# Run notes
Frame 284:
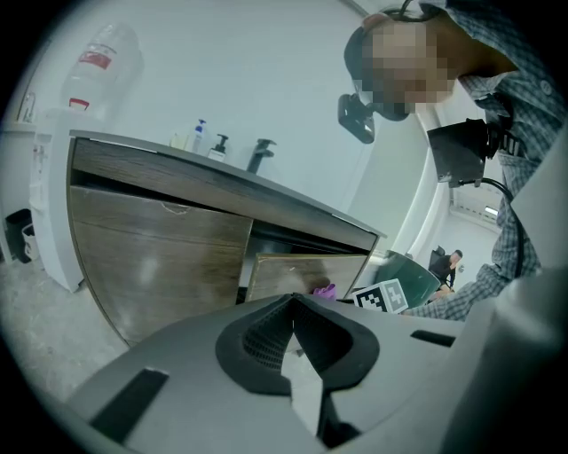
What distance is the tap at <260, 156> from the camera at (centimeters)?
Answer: About 53.0cm
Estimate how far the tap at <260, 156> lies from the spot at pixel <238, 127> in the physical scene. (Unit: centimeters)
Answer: About 19.9cm
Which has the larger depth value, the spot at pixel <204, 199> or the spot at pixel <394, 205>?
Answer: The spot at pixel <394, 205>
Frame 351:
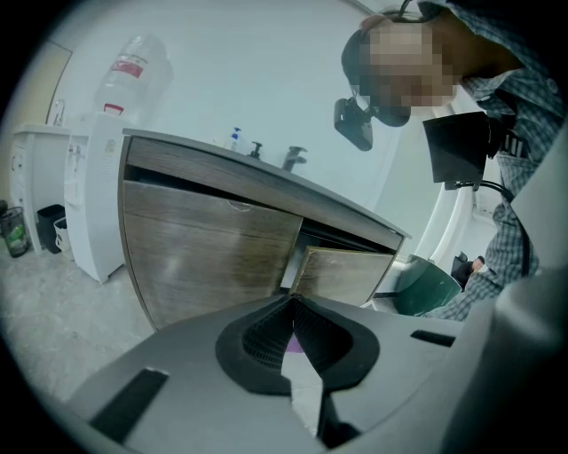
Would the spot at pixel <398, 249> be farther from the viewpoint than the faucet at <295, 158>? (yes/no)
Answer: No
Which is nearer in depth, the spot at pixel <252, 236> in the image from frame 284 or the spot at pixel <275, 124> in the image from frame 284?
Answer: The spot at pixel <252, 236> in the image from frame 284
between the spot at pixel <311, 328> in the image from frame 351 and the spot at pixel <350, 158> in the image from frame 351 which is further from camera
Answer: The spot at pixel <350, 158> in the image from frame 351
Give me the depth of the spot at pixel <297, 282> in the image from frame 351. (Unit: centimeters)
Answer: About 27.1cm
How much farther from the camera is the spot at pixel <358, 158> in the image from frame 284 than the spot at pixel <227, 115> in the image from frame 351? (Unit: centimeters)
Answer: 28.8cm
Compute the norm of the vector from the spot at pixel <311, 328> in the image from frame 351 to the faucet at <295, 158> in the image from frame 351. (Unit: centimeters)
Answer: About 60.3cm
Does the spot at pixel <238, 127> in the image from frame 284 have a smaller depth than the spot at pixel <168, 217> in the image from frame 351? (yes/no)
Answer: No
